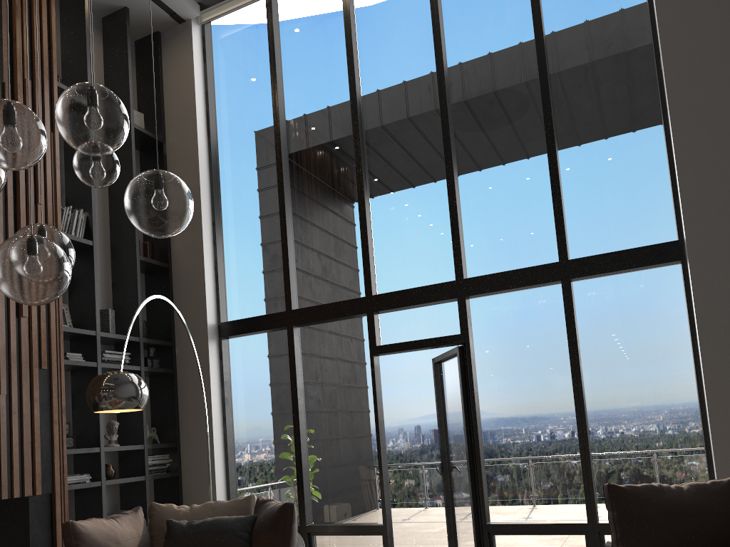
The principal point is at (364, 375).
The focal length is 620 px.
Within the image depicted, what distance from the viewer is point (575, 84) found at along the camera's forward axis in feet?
16.7

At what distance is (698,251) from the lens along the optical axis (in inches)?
173

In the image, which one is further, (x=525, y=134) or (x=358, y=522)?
(x=358, y=522)

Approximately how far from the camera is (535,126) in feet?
17.1

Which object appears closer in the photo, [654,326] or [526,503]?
[654,326]

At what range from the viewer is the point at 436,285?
17.7 ft

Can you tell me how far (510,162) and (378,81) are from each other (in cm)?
158

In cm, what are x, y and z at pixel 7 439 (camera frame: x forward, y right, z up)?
(450, -258, -47)

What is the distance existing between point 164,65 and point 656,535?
651 centimetres

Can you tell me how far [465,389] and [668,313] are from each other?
5.46 feet

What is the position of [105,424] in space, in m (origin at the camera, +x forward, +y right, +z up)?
(5.91, -2.45, -0.47)

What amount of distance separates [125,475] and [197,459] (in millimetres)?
679

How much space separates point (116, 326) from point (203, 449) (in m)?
1.47

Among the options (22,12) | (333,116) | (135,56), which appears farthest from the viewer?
(135,56)

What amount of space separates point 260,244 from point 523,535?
375 cm

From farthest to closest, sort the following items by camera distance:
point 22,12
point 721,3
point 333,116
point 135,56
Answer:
point 135,56 → point 333,116 → point 22,12 → point 721,3

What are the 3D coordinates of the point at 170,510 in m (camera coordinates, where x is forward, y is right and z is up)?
(4.46, -1.39, -0.97)

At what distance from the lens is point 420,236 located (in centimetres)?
560

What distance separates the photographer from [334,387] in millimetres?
5887

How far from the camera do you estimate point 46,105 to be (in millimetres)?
5097

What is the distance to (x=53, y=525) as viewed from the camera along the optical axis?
477cm

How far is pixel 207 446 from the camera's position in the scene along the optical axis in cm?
521

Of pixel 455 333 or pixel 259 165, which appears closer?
pixel 455 333
